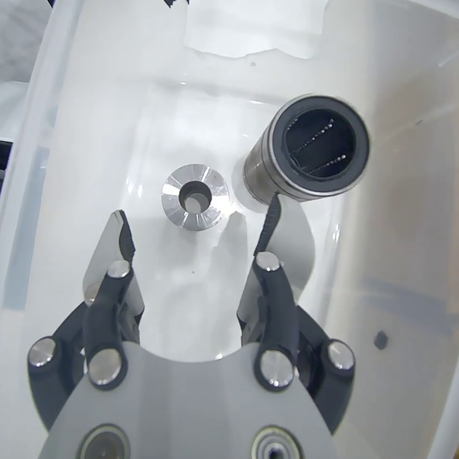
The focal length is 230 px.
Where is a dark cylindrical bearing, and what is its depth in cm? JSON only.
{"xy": [314, 150], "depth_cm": 13.0}
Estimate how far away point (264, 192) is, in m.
0.15
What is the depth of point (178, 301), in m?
0.17
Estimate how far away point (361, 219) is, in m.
0.16
